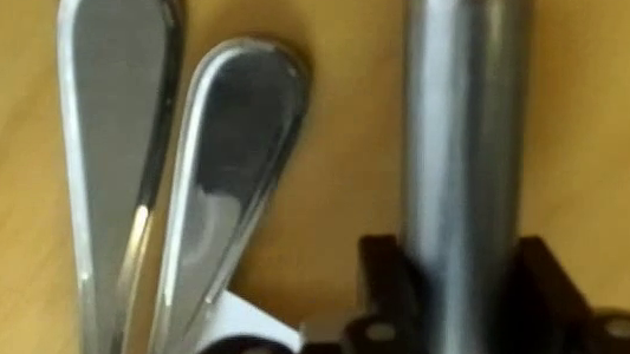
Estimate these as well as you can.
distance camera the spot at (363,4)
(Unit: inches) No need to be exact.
Around 6 in
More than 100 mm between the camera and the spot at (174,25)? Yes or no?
Yes
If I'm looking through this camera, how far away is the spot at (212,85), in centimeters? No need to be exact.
Around 17 cm
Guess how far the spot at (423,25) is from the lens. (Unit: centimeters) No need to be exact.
Around 14 cm
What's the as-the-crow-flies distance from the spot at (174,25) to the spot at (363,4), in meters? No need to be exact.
Around 0.04 m
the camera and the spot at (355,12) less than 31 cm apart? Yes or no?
Yes
